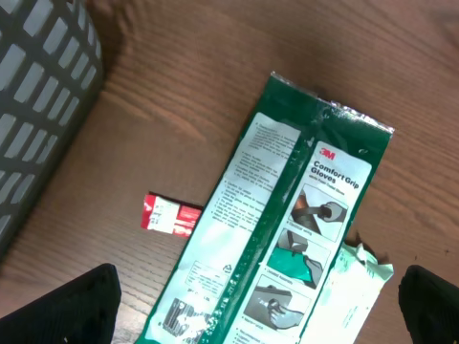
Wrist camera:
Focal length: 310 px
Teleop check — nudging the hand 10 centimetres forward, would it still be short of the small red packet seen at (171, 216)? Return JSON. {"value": true}
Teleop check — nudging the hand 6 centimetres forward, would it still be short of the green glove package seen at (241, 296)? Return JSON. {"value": true}
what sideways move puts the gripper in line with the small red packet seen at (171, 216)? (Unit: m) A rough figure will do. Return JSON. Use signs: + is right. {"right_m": -0.08}
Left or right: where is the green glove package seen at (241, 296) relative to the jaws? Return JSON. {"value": "left"}
